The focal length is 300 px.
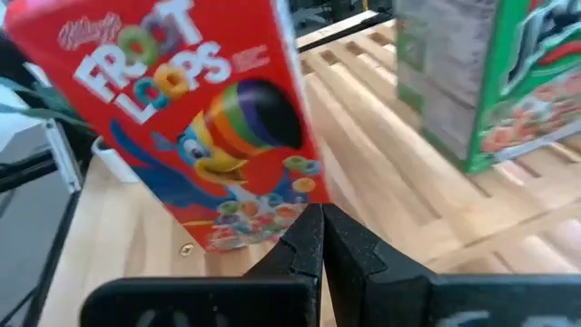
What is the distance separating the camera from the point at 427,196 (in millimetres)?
148

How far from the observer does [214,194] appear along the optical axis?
124 millimetres

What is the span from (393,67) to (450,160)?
121 millimetres

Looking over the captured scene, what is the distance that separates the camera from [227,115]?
0.100 m

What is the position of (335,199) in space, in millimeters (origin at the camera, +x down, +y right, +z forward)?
(19, 23, 163)

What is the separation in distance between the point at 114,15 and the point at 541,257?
36.1 cm

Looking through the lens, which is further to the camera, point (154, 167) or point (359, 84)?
point (359, 84)

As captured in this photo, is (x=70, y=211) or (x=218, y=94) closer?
(x=218, y=94)

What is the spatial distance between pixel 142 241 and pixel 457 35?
43.3 cm

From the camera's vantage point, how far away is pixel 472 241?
127mm

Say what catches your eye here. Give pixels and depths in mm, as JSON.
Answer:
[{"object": "red box", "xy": [192, 119], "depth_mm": 100}]

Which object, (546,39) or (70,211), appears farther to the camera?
(70,211)

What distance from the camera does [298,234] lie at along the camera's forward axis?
0.254ft

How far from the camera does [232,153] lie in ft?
0.360

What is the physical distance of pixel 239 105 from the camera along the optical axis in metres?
0.097

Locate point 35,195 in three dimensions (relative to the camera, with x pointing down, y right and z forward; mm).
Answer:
(61, -510, 576)

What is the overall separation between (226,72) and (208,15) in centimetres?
1.6

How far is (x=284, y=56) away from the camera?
8.8cm
